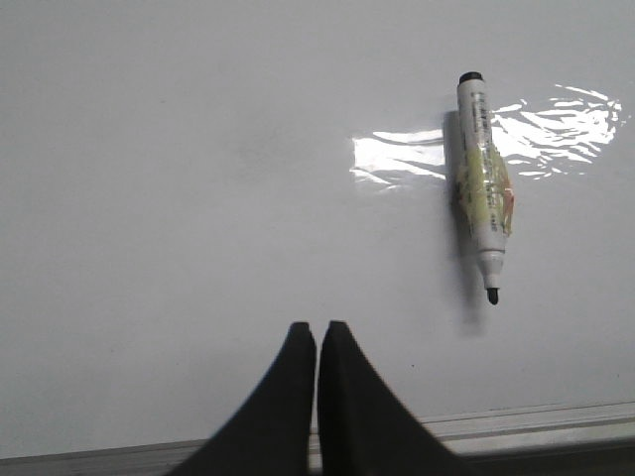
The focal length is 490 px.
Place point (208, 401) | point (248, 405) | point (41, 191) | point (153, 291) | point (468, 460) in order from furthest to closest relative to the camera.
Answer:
point (41, 191)
point (153, 291)
point (208, 401)
point (468, 460)
point (248, 405)

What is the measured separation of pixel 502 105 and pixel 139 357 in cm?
25.3

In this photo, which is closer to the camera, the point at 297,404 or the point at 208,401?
the point at 297,404

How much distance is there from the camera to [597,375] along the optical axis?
245mm

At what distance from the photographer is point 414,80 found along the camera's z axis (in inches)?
12.14

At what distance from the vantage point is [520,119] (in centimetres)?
29.7

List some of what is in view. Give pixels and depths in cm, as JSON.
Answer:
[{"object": "marker", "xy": [480, 183], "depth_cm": 25.3}]

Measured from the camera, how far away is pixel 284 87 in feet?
1.02

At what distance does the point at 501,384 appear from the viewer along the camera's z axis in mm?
245

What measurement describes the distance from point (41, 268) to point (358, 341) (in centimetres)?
17.9

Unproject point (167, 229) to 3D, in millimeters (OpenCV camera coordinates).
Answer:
(-86, 6, 279)

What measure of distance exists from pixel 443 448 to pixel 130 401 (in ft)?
0.72

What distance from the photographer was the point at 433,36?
320mm

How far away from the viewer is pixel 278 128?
300 millimetres

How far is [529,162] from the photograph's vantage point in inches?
11.31

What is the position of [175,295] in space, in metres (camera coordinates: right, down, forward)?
(-0.078, 0.042, 0.265)

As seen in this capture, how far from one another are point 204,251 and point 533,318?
0.18m

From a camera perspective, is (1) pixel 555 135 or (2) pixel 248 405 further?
(1) pixel 555 135
